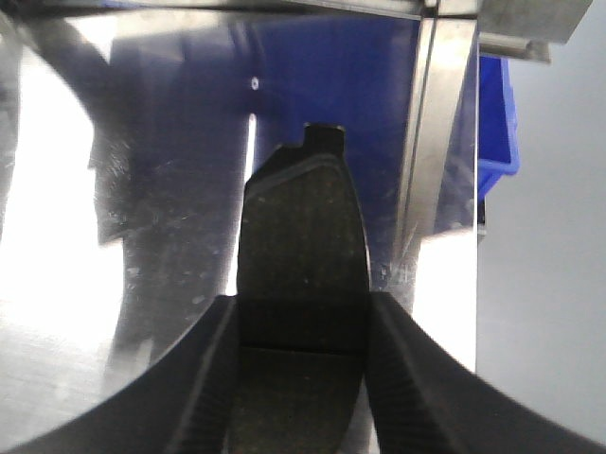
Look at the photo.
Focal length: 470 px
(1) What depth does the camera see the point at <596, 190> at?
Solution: roughly 1.281 m
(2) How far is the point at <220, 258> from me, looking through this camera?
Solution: roughly 0.391 m
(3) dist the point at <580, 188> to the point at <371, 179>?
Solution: roughly 1.108 m
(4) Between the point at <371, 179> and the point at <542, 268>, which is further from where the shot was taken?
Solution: the point at <542, 268>
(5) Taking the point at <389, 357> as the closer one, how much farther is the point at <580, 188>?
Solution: roughly 1.188 m
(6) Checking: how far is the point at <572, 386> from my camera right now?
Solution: roughly 1.048 m
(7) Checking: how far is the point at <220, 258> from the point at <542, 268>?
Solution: roughly 1.028 m
